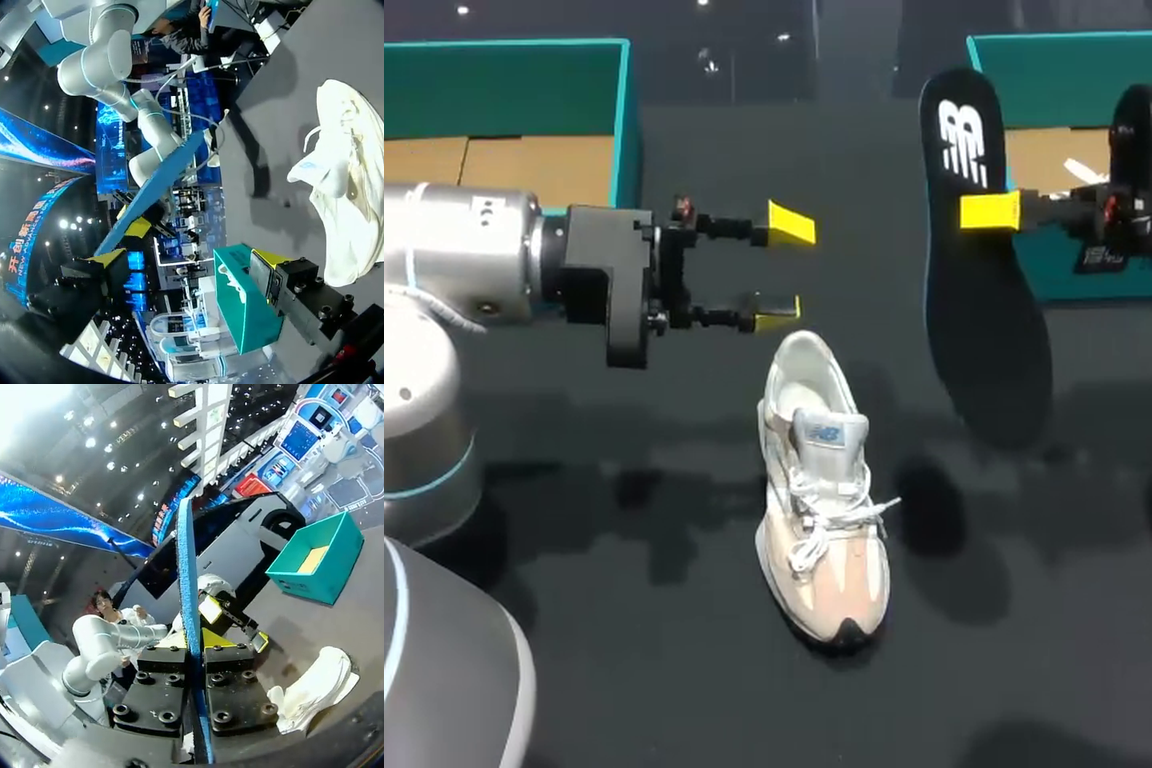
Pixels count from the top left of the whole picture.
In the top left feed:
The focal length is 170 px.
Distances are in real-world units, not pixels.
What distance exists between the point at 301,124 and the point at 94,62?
1.572ft

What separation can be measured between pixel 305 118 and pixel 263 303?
1.517ft

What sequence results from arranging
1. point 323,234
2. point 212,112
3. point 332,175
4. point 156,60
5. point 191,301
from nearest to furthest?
1. point 332,175
2. point 323,234
3. point 212,112
4. point 156,60
5. point 191,301

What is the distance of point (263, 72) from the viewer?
372 millimetres

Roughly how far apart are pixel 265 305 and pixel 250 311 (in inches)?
1.85

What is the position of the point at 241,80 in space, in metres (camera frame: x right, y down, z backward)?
(0.645, -1.493, -1.838)

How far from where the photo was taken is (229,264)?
53.0 cm

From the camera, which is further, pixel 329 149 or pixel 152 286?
pixel 152 286

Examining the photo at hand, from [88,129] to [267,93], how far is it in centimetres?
612.4

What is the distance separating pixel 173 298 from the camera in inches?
228.27

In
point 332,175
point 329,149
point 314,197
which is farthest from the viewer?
point 314,197

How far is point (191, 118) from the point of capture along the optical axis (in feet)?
7.918

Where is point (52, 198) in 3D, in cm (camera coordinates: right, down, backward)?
(-381.2, 18.7, -345.2)

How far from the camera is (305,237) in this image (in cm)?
31.8

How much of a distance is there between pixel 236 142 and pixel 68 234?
5472 millimetres

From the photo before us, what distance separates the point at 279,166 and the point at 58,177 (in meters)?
5.601

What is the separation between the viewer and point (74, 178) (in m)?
4.459

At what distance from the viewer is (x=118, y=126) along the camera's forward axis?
2.631m

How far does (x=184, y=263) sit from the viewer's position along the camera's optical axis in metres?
6.010

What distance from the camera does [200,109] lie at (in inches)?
91.35

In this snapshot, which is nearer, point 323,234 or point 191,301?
point 323,234

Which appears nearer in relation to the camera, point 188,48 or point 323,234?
point 323,234

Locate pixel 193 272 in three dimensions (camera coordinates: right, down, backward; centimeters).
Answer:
(5.9, 306.2, -595.2)
